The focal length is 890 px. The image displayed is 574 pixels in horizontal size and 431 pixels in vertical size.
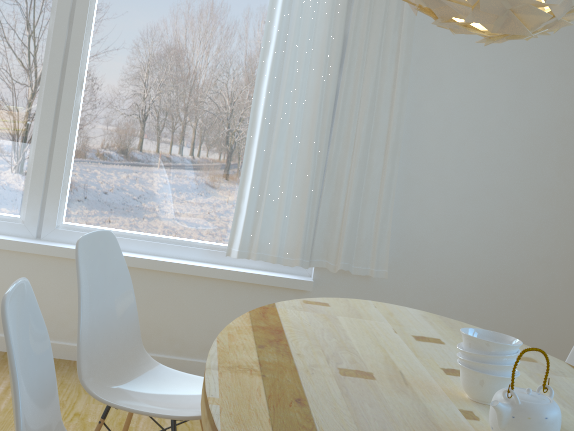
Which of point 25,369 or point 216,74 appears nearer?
point 25,369

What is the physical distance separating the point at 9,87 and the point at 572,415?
3101mm

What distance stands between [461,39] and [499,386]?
2546 millimetres

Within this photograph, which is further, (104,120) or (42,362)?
(104,120)

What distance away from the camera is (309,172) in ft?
13.9

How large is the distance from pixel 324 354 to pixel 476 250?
225 centimetres

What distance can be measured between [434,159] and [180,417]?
2.32 metres

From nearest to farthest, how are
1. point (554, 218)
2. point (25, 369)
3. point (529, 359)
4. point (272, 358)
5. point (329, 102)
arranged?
1. point (25, 369)
2. point (272, 358)
3. point (529, 359)
4. point (329, 102)
5. point (554, 218)

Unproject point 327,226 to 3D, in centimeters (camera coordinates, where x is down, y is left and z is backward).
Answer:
(5, -20, -434)

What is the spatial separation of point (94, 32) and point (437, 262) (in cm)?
205

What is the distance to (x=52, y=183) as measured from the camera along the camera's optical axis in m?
4.34

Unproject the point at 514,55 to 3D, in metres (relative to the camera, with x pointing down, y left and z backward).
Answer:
(-0.80, -1.14, -4.40)

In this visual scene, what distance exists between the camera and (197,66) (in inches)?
171

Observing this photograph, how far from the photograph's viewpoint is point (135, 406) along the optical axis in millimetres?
2594

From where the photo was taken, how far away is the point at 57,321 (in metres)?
4.37

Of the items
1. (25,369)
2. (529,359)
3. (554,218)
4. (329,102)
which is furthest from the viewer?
(554,218)

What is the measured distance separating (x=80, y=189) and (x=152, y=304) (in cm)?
67

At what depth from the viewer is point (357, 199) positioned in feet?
14.2

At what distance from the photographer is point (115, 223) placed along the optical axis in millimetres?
4422

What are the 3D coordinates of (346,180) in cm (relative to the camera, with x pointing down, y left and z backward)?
(-17, -29, -431)

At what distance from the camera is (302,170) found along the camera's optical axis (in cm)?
427

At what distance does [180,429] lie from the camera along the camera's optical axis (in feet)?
12.3

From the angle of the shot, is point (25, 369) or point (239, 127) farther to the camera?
point (239, 127)
